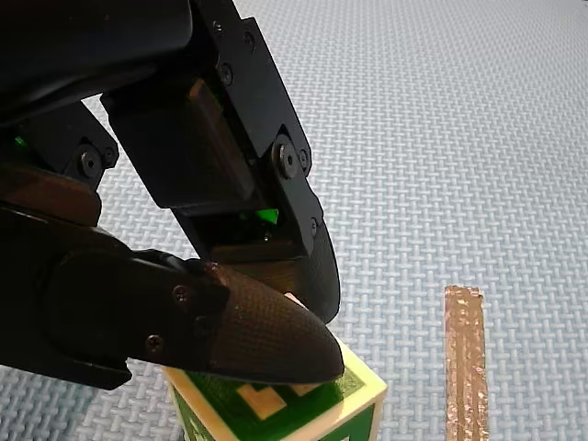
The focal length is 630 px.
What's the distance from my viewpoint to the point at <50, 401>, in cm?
approx. 15.7 cm

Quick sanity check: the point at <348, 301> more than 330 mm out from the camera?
no

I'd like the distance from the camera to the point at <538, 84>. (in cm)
approx. 27.2 cm

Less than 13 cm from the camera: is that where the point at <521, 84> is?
no

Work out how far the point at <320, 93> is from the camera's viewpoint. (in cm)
approx. 27.3 cm

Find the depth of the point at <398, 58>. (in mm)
approx. 298 mm

